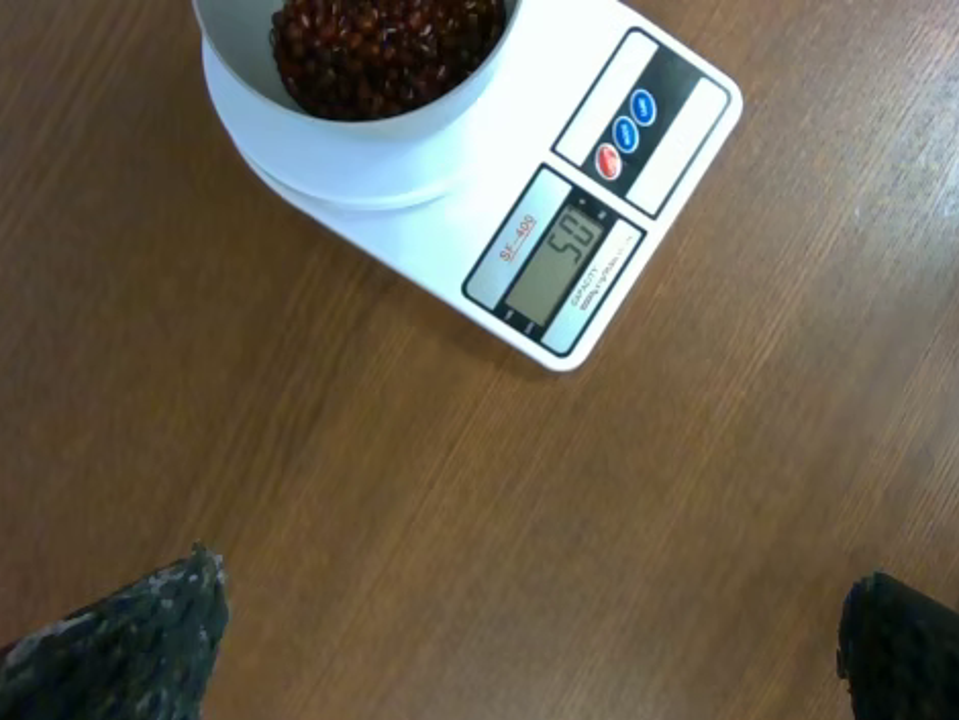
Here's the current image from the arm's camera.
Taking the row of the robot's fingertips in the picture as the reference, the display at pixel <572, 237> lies above it.
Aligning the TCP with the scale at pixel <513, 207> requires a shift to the left.
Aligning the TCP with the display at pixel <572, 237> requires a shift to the right.
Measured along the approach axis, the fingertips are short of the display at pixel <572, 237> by 21.6 cm.
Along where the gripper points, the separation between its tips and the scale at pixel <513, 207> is 21.9 cm.
